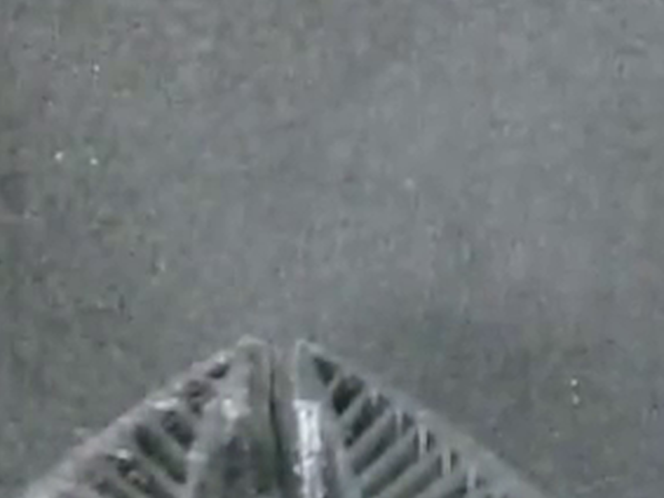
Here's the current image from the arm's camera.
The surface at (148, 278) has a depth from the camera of 15.9 cm.
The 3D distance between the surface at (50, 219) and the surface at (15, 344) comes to 1.9 cm.
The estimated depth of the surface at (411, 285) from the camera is 16.5 cm.
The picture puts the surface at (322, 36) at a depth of 16.9 cm.
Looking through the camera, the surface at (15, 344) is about 15.4 cm away.
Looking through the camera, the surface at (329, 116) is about 16.6 cm away.
